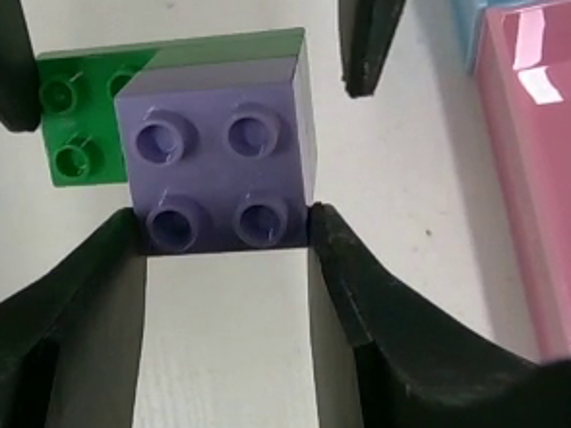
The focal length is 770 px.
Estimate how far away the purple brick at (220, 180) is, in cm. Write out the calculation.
Real size: about 3.5 cm
Opposite edges: (209, 64), (228, 251)
Size in the image = sqrt((228 - 209)^2 + (251 - 64)^2) = 188 px
Distance = focal length * real size / size in the image = 770 * 3.5 / 188 = 14.3 cm
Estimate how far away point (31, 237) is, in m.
0.362
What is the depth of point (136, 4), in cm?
38.1
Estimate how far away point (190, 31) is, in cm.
37.1
